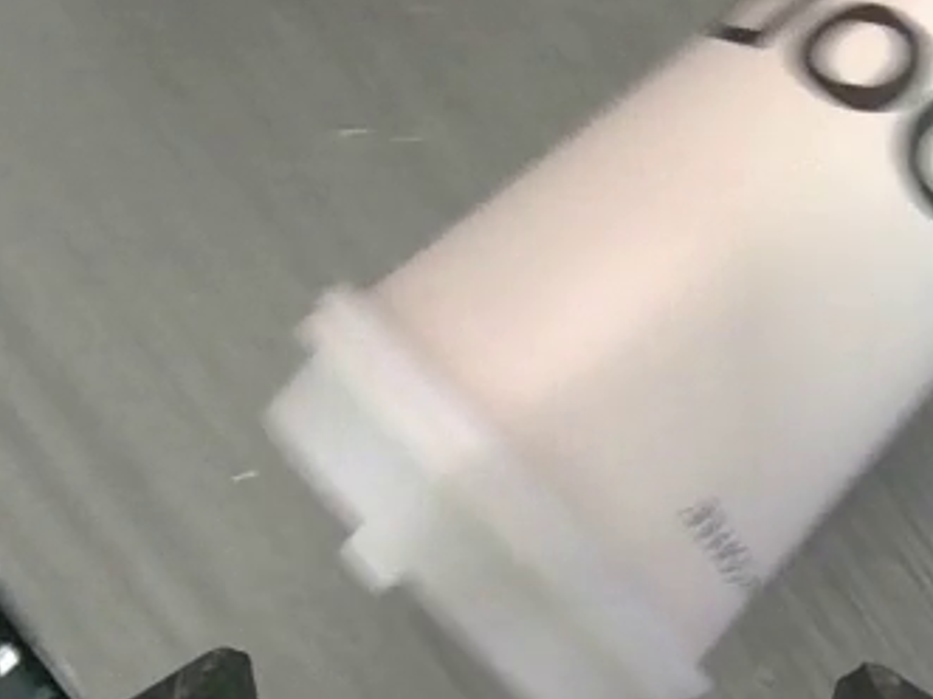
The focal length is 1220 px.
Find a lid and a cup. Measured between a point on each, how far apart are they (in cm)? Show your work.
Lid: pixel (460, 531), depth ≈ 16.1 cm
Cup: pixel (584, 412), depth ≈ 16.1 cm
Difference across the image ≈ 2.3 cm
Depth difference = 16.1 - 16.1 = 0.0 cm
Total distance = √(difference across the image² + depth difference²) = √(2.3² + 0.0²) = 2.3 cm
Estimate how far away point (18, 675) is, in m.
0.258
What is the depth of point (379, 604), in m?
0.255
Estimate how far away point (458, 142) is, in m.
0.240
